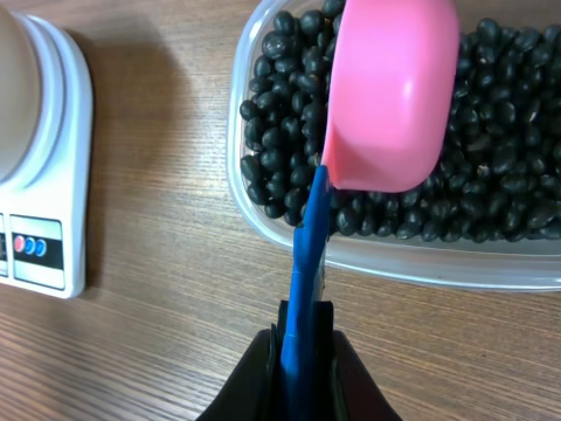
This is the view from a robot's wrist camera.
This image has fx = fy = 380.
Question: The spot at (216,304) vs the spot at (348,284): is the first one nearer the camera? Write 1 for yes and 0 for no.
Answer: 0

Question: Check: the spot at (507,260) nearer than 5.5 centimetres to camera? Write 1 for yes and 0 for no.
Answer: 0

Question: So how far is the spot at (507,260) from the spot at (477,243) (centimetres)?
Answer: 2.9

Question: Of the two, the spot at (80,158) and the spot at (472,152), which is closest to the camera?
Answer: spot at (472,152)

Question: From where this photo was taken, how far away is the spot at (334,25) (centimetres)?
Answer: 15.0

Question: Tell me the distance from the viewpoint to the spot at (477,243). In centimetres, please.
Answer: 14.8

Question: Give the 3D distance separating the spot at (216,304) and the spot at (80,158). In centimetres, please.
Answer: 15.4

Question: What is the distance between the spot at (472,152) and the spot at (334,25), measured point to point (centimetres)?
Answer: 7.8

